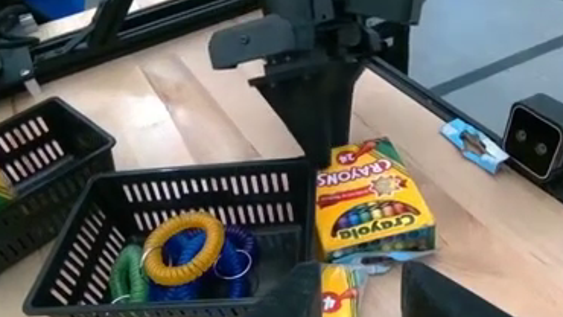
Say the depth of the surface at <280, 35>. Don't use digits.
=> twenty-eight centimetres
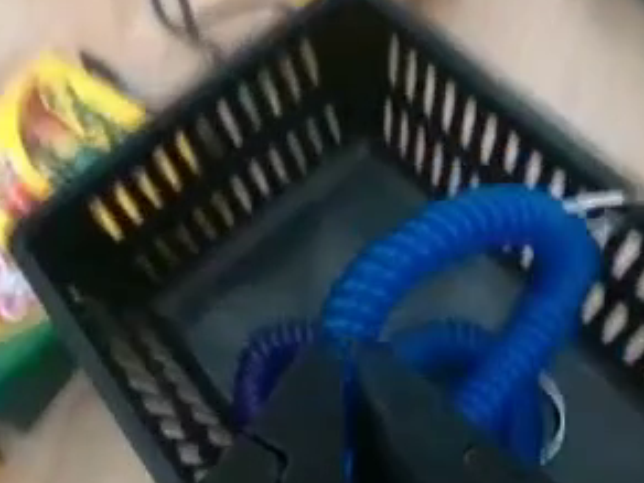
Say the depth of the surface at <303, 263>. Don't use digits.
=> twenty-one centimetres
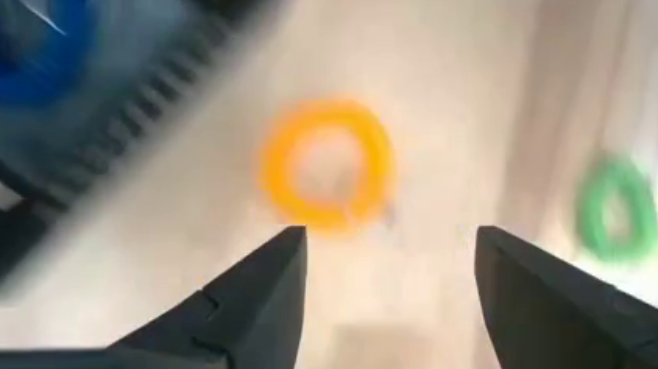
Say the depth of the surface at <466, 207>. Don't use digits.
=> twenty-two centimetres
